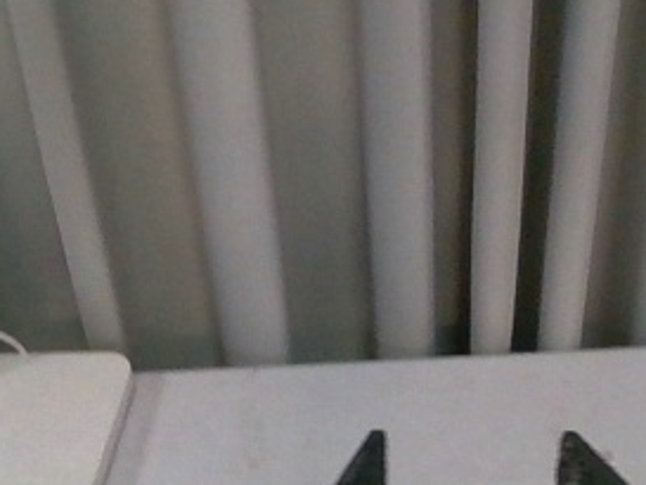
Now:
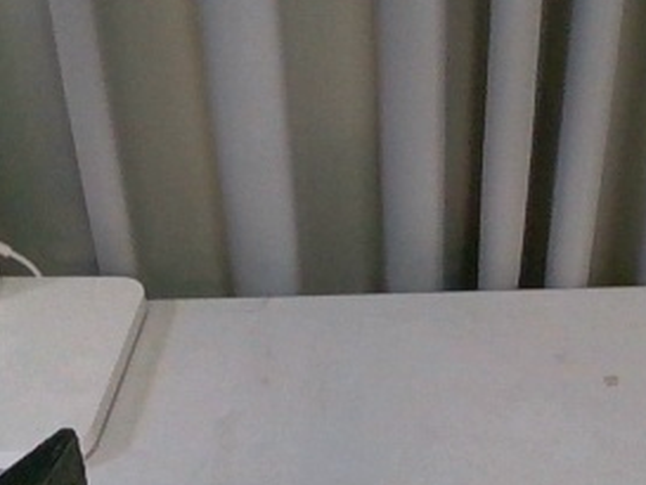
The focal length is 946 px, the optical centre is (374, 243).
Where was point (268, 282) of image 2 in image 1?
[258, 349]
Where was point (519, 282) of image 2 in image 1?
[511, 344]
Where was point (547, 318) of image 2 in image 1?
[540, 385]
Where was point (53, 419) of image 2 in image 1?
out of view
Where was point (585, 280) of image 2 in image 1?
[578, 339]
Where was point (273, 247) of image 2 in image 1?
[262, 312]
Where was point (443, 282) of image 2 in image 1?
[435, 345]
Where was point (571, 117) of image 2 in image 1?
[561, 180]
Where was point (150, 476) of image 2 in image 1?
out of view
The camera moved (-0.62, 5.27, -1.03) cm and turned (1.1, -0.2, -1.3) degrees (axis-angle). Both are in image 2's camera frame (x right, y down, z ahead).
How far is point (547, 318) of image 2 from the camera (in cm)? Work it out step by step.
Match in image 1: (540, 385)
Lens distortion: small
Corrected for the turn = (540, 385) rotated by (-1.1, 0.2, 1.3) degrees = (540, 408)
Parallax in y = 408 - 318 = 90 px
Pixels from centre = 408 - 243 = 165 px
Depth = (focal length · move down - pixels from centre · move ahead) / parallax = (946 · 5.27 - 165 · (-1.03)) / 90 = (4985.42 - (-169.95)) / 90 = 5155.37 / 90 = 57.3 cm
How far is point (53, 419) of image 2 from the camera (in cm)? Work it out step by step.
Match in image 1: out of view, so can't triangulate
Depth ≈ 47.6 cm
